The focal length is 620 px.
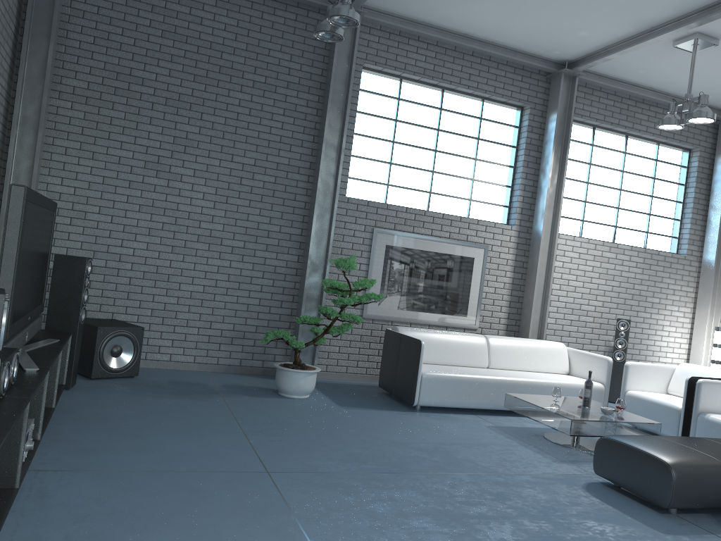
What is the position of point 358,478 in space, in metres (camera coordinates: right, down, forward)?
(-0.01, 1.23, 3.68)

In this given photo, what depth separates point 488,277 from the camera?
24.6ft

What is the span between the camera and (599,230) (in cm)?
830

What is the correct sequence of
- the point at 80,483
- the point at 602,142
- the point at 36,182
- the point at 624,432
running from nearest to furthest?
the point at 80,483
the point at 624,432
the point at 36,182
the point at 602,142

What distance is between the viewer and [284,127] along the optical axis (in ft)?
21.6

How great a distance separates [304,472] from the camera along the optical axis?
367cm

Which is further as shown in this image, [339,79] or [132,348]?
[339,79]

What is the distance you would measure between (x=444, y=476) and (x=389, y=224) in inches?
142

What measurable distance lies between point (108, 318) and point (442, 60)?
15.0 ft

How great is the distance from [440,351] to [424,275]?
110 cm

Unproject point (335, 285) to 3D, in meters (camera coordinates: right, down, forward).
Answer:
(-0.22, 0.13, 5.52)

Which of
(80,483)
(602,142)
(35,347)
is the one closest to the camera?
(80,483)

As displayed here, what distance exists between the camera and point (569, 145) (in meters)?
7.48

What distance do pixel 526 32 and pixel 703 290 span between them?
14.5 ft

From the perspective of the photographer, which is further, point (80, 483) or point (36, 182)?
point (36, 182)

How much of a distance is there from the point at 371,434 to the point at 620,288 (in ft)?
16.2

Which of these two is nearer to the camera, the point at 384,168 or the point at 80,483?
the point at 80,483

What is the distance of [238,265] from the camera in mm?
6467

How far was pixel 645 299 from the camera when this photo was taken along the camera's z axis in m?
8.37

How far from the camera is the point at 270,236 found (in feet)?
21.6

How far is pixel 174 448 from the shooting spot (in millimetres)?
3802

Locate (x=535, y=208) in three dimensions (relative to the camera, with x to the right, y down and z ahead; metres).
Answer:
(2.12, -0.76, 7.57)

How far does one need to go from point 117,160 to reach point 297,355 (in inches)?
101
